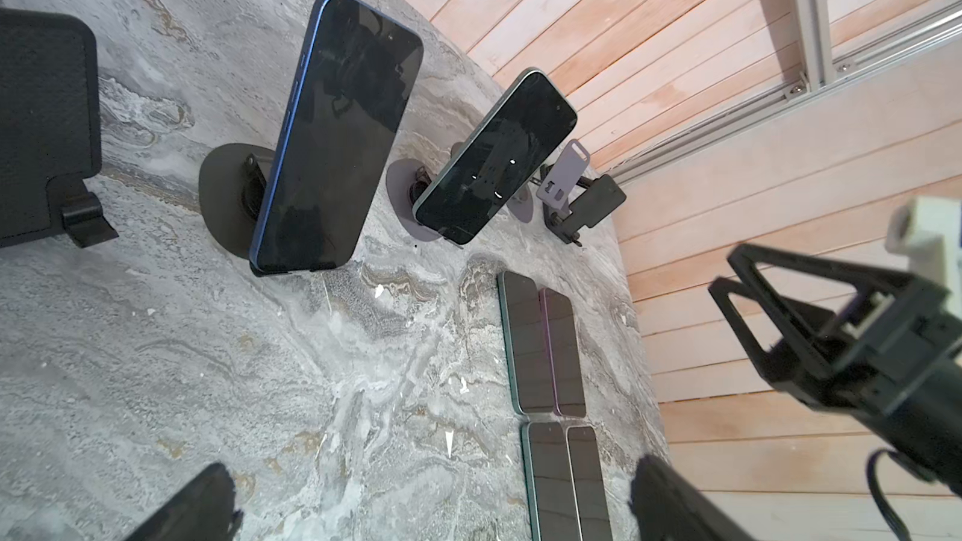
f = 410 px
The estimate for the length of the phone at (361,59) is 5.6 inches.
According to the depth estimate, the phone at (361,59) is 8.1 inches from the camera.
